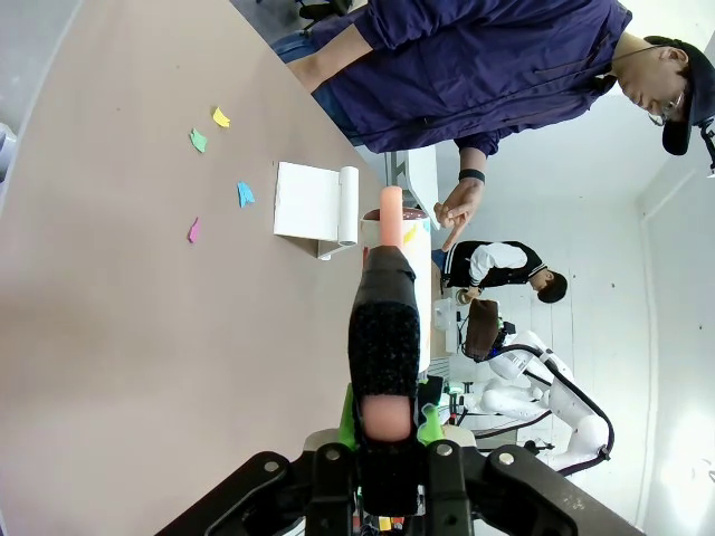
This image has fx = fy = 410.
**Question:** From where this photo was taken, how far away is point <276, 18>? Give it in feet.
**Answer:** 7 ft.

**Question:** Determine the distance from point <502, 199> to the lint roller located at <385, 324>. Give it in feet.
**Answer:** 14 ft.

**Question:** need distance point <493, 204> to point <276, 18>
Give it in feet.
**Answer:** 9 ft.

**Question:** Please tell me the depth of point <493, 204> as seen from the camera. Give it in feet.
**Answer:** 13 ft.

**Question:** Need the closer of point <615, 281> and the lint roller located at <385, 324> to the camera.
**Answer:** The lint roller located at <385, 324>.

